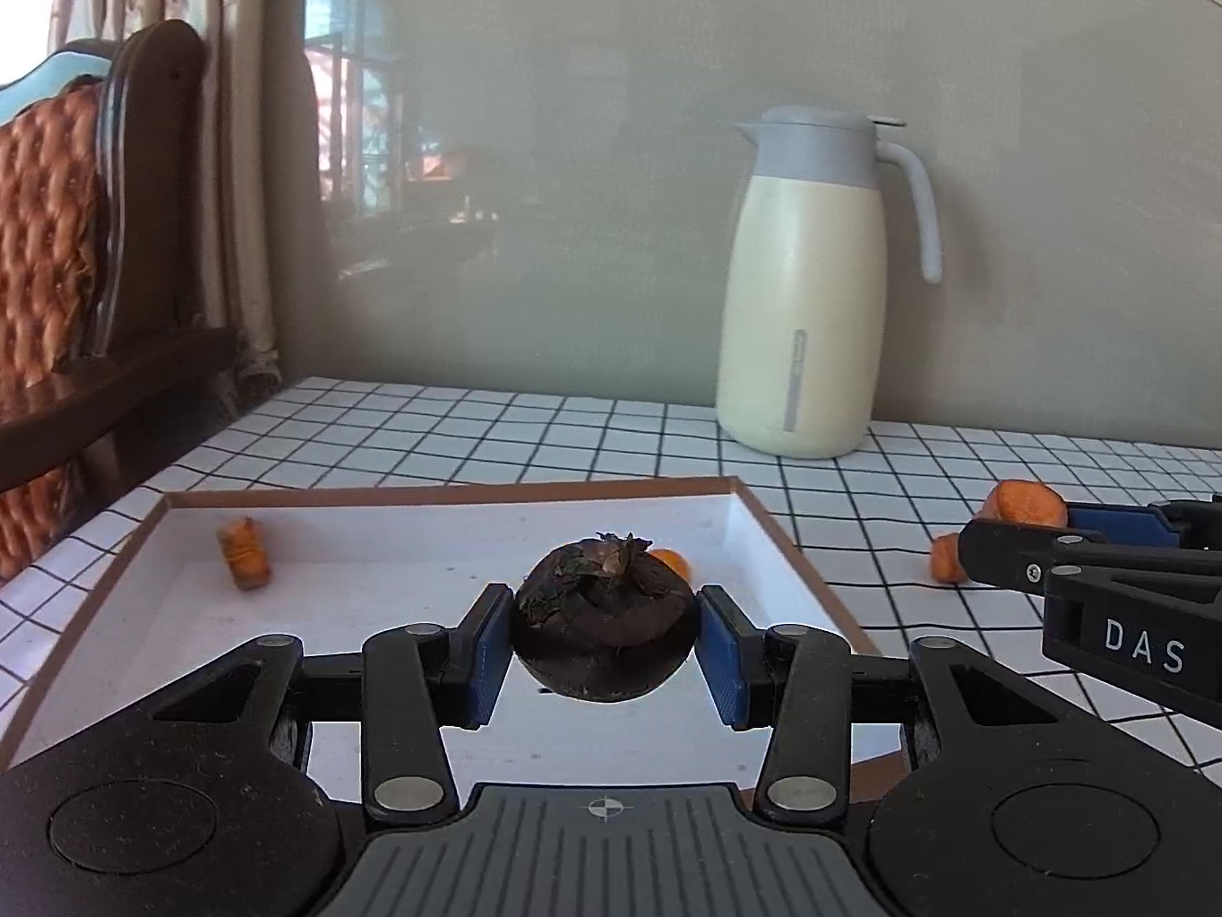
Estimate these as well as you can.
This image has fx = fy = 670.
> When the white tray at (360, 562) is moved over to the dark fruit at (604, 618), does it end up farther from the camera or closer to it?
closer
> Looking through the camera, how would the jug at (803, 323) have to move, left/right, up/down and forward/back, to end up at the dark fruit at (604, 618)? In inches, please. Round it.
left by 6 inches, then down by 5 inches, then back by 13 inches
> The white tray at (360, 562) stays put; if you carried the dark fruit at (604, 618) there, would you move it right or left across the image?
left
> Is the dark fruit at (604, 618) narrow enough for gripper fingers that max out at 2 inches? True or false?
true
> Which way, up or down in the image, would the white tray at (360, 562) have to slide to end up at the jug?
up
